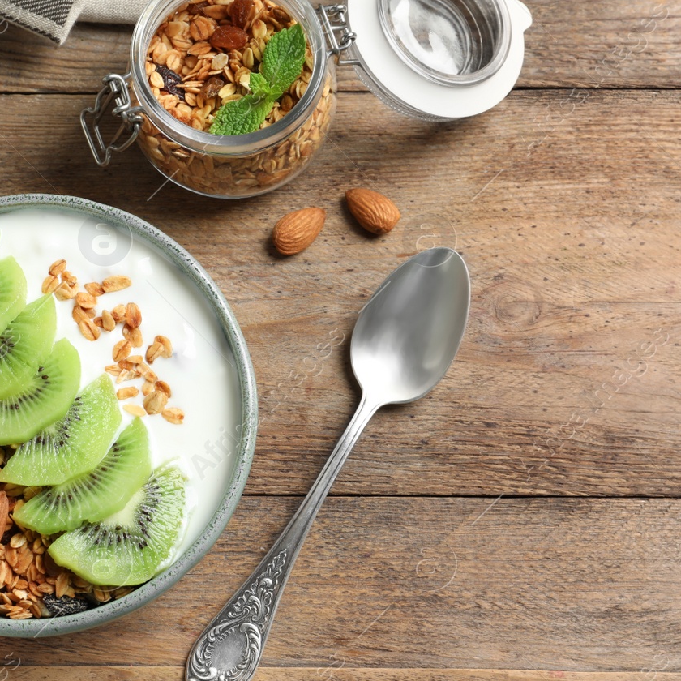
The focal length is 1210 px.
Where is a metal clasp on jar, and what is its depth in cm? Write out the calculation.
Pixel: (111, 106)
Edge pixels: (100, 164), (122, 75)
Span in pixels = √((122 − 100)² + (164 − 75)²) = 92 px
Physical span ≈ 3.1 cm
Depth = focal length × physical span / span in pixels = 1210 × 3.1 / 92 = 40.8 cm
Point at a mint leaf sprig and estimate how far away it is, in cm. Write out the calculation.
Pixel: (265, 83)
Edge pixels: (226, 134), (303, 26)
Span in pixels = √((303 − 226)² + (134 − 26)²) = 133 px
Physical span ≈ 4.1 cm
Depth = focal length × physical span / span in pixels = 1210 × 4.1 / 133 = 37.3 cm
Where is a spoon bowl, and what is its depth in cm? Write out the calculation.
Pixel: (412, 327)
Edge pixels: (373, 400), (452, 250)
Span in pixels = √((452 − 373)² + (400 − 250)²) = 170 px
Physical span ≈ 5.7 cm
Depth = focal length × physical span / span in pixels = 1210 × 5.7 / 170 = 40.6 cm
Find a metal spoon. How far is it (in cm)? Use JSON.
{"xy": [384, 376], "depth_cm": 40.5}
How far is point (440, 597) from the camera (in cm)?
41.1
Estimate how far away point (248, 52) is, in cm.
38.5
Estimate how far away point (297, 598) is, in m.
0.41
